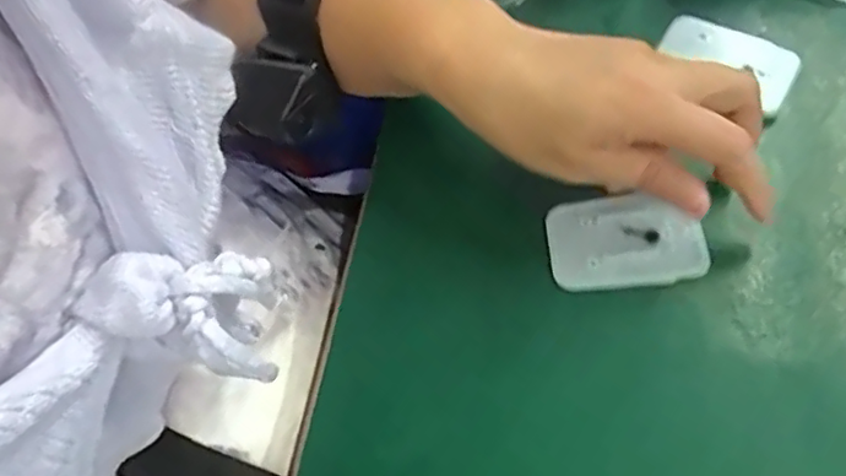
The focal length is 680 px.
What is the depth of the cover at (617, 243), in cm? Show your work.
Edge pixels: (547, 247), (705, 234)
Actual size ≈ 7.1 cm
Apparent size = √((705 - 547)² + (247 - 234)²) = 159 px
Distance from the camera = focal length × actual size / apparent size = 680 × 7.1 / 159 = 30.4 cm
